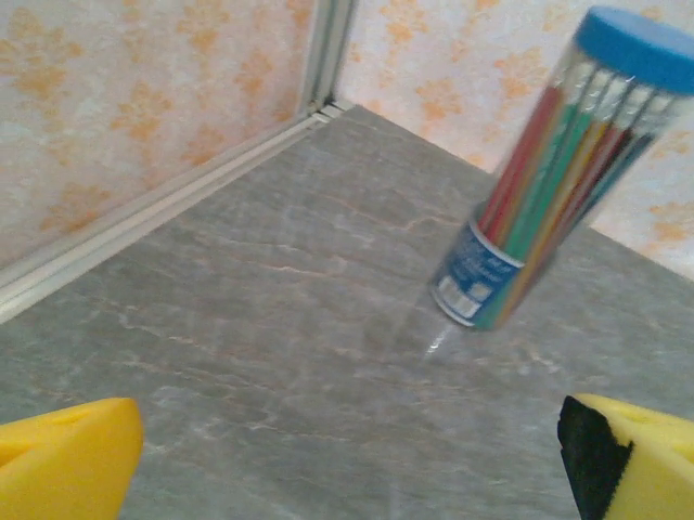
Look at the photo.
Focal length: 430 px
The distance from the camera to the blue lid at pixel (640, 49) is 187 millimetres.
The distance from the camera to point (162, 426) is 226 millimetres.
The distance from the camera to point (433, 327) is 315 millimetres.
